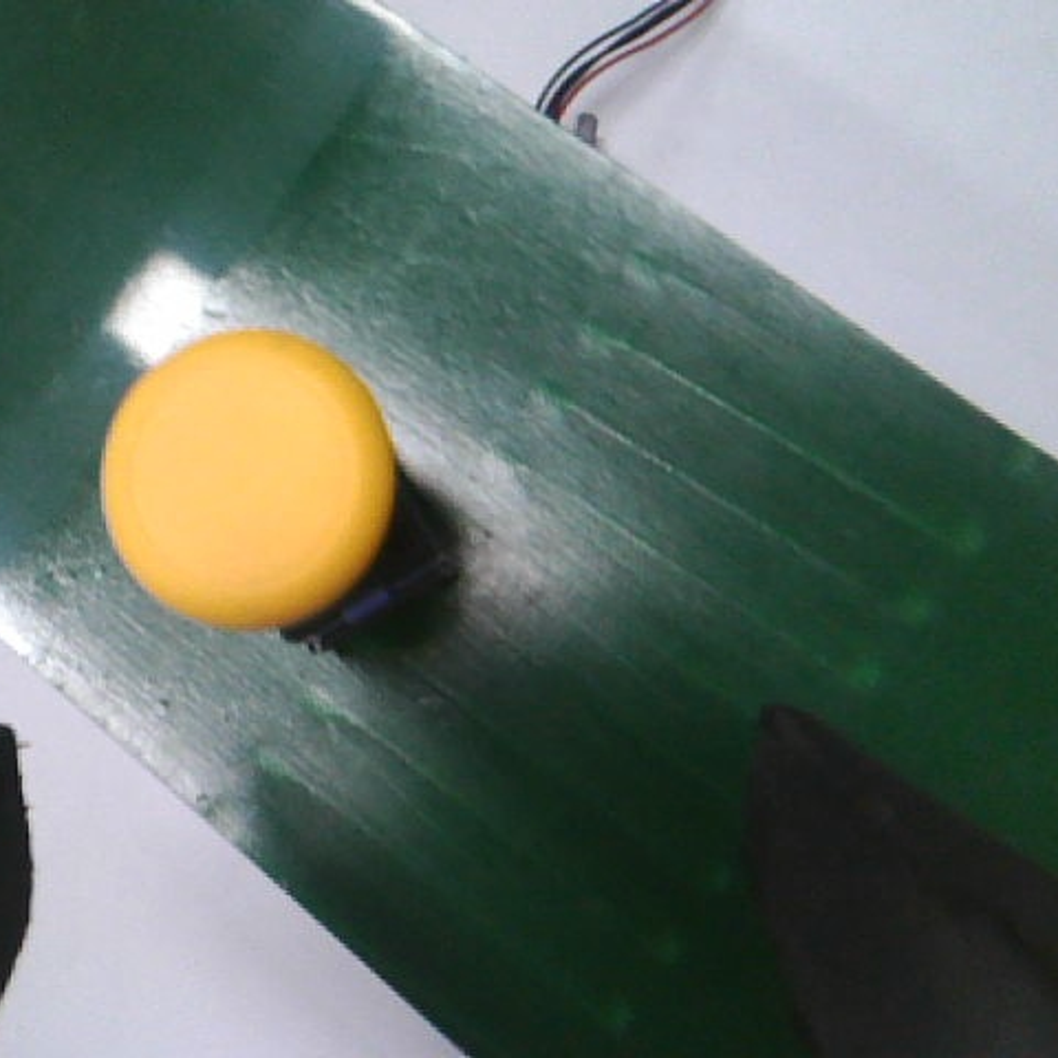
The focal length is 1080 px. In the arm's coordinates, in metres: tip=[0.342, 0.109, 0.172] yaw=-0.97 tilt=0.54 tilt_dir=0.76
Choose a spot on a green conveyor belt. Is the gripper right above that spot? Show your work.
Green conveyor belt: pixel (724, 508)
Where the gripper would land: (452, 756)
Offset right in the image ≈ 0.052 m
Offset up in the image ≈ 0.046 m
Image right, in the arm's axes = (cos(yaw), sin(yaw)) = (cos(-0.97), sin(-0.97)) = (0.565, -0.825)
Image up, in the arm's axes = (-sin(yaw), cos(yaw)) = (0.825, 0.565)
Move = offset right × image right + offset up × image up = 0.052 × (0.565, -0.825) + 0.046 × (0.825, 0.565) = (0.067, -0.017) m
New position = tip + move = (0.342, 0.109) + (0.067, -0.017) = (0.409, 0.092) m
Distance to move = √(0.067² + (-0.017)²) = 0.069 m
Lined up (within 0.02 m)? 0.069 ≥ 0.02, so no
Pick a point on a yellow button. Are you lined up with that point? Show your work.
Yellow button: pixel (247, 452)
Where the gripper would land: (452, 756)
Offset right in the image ≈ -0.018 m
Offset up in the image ≈ 0.040 m
Image right, in the arm's axes = (cos(yaw), sin(yaw)) = (cos(-0.97), sin(-0.97)) = (0.565, -0.825)
Image up, in the arm's axes = (-sin(yaw), cos(yaw)) = (0.825, 0.565)
Move = offset right × image right + offset up × image up = -0.018 × (0.565, -0.825) + 0.040 × (0.825, 0.565) = (0.023, 0.037) m
New position = tip + move = (0.342, 0.109) + (0.023, 0.037) = (0.365, 0.146) m
Distance to move = √(0.023² + 0.037²) = 0.044 m
Lined up (within 0.02 m)? 0.044 ≥ 0.02, so no
